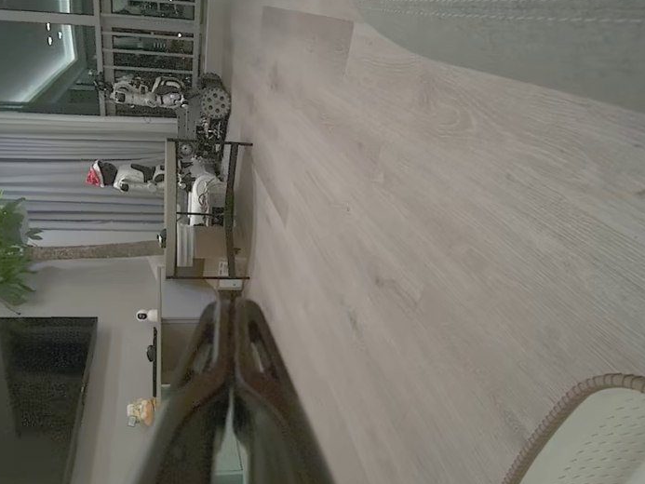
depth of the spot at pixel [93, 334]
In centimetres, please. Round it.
257 centimetres.
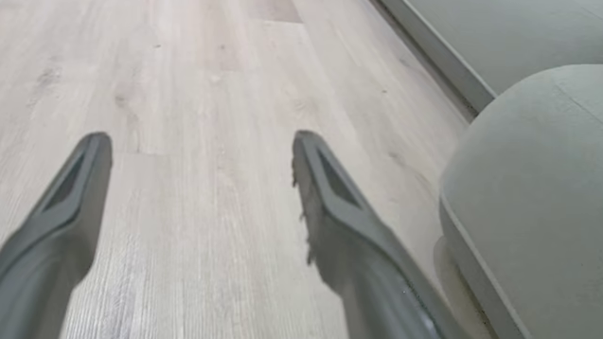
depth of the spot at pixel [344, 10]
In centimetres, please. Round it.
150 centimetres.
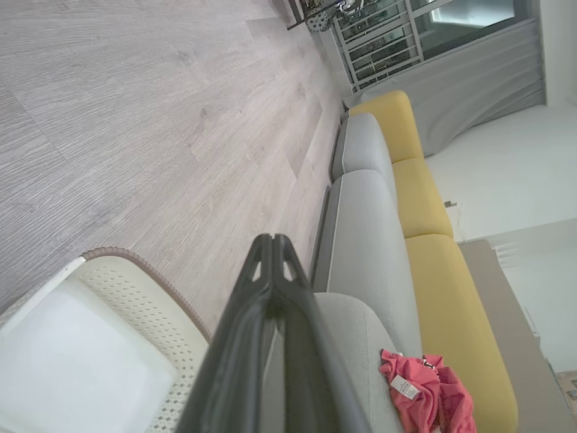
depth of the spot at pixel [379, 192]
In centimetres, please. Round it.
163 centimetres.
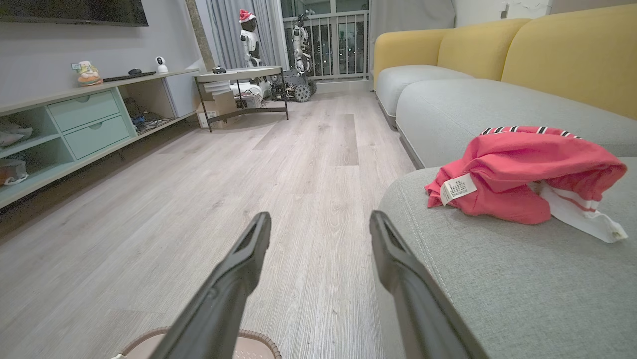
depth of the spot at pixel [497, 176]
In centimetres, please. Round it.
30 centimetres.
